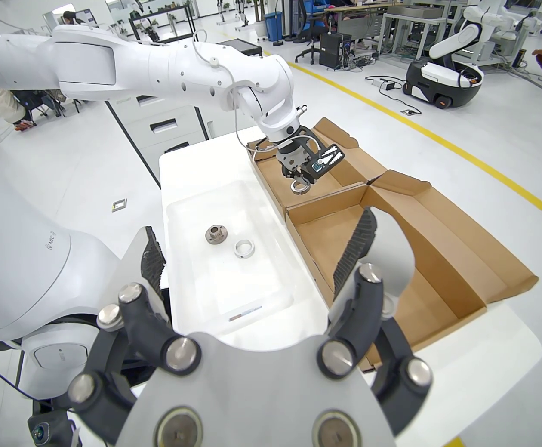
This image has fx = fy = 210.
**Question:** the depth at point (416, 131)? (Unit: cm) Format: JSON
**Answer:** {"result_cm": 187.8}

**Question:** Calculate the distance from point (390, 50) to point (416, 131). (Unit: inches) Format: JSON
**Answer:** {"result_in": 106.5}

